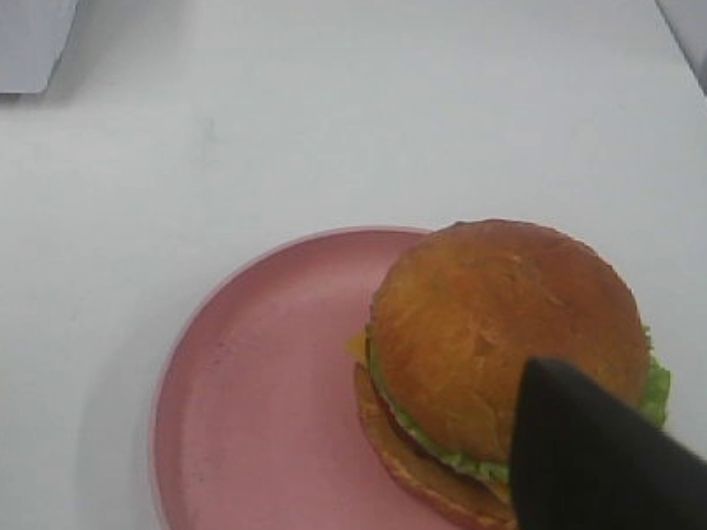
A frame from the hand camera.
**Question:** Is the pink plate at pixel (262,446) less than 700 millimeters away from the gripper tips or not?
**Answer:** yes

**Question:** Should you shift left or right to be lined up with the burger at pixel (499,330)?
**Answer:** Pretty sure it's right.

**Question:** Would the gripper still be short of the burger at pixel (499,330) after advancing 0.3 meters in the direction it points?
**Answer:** no

